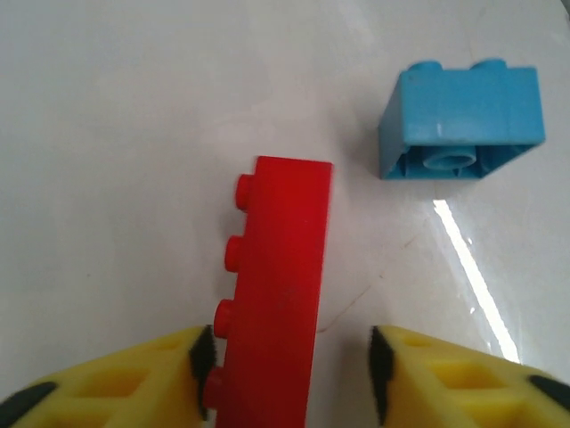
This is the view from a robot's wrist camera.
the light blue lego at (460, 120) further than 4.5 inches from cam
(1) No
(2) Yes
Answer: 1
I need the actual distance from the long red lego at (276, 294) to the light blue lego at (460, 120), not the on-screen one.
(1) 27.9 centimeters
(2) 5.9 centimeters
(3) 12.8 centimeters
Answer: 2
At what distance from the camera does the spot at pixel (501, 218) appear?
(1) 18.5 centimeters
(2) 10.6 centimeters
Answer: 2
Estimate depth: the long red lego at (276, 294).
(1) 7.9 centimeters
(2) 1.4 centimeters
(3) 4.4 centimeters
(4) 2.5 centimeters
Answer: 1
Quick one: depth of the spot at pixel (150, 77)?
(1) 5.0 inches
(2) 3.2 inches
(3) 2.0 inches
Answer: 1
